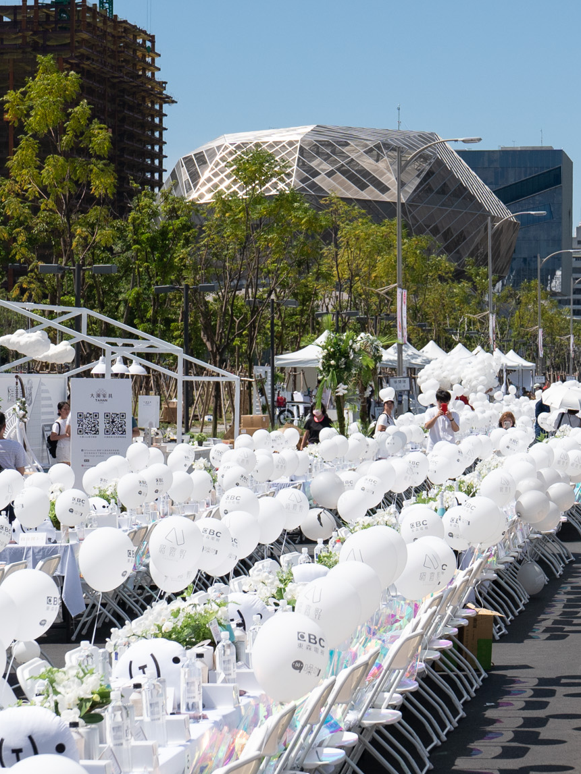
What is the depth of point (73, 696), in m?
5.273
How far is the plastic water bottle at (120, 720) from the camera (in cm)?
509.0
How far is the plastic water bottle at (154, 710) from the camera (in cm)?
543.4
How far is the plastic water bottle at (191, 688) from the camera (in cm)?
577.0
